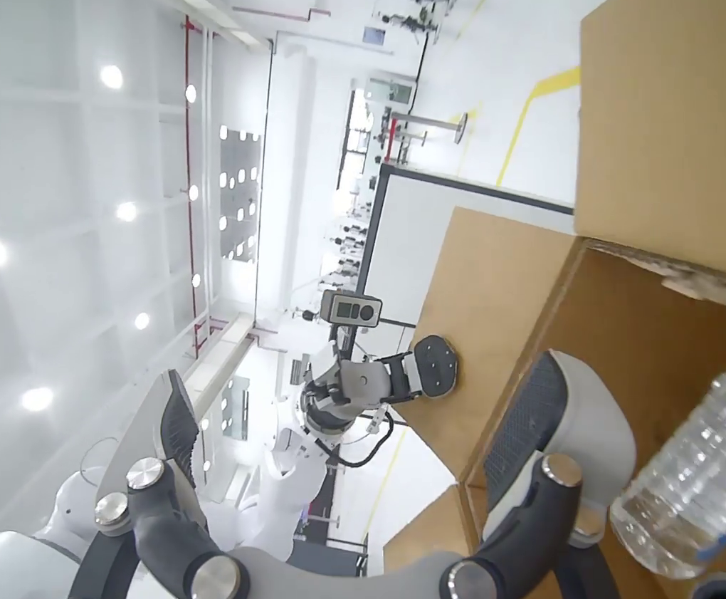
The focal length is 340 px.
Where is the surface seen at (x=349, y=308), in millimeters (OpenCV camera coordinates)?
(-17, 17, 389)

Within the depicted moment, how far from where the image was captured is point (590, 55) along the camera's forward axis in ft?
0.668

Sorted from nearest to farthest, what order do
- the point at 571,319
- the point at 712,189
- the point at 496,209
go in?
1. the point at 712,189
2. the point at 571,319
3. the point at 496,209

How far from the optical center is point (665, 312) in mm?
253

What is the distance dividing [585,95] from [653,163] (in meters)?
0.075

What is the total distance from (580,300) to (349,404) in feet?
0.688

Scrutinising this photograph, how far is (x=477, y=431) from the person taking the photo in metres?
0.297

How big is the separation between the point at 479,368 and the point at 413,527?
0.169 m

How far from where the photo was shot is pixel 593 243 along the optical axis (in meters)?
0.235

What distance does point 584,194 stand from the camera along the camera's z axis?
222mm

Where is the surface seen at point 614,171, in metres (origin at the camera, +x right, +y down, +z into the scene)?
(0.135, -0.067, 0.192)

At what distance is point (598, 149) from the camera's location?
0.673 feet

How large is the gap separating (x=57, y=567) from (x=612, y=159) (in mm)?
612

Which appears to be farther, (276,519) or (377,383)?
(276,519)

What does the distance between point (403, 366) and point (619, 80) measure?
0.873 feet

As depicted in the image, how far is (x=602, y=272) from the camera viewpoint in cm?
24.5

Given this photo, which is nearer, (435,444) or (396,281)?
(435,444)

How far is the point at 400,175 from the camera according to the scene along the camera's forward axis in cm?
80.2

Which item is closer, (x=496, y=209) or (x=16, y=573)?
(x=16, y=573)

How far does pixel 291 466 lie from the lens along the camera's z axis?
1.392 ft

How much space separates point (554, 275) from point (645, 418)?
0.481ft

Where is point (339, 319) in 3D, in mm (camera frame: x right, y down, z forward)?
(-28, 29, 384)

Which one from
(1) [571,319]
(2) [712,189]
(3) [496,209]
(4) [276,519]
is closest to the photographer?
(2) [712,189]
